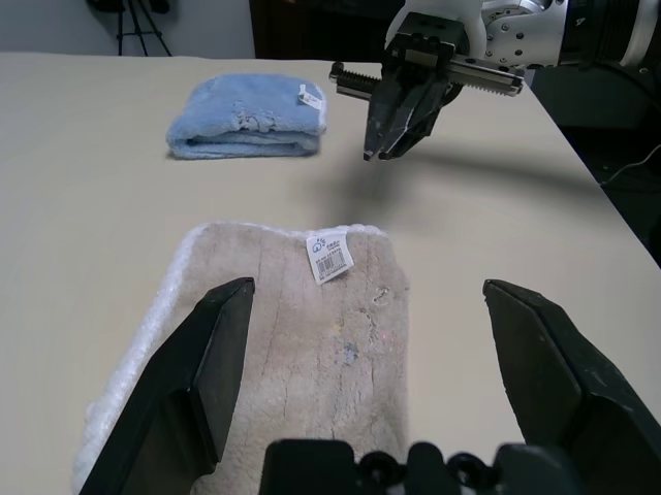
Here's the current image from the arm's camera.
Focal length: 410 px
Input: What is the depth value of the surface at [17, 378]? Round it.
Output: Roughly 9 in
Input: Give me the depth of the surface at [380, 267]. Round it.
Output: Roughly 9 in
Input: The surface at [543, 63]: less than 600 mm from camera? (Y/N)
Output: Y
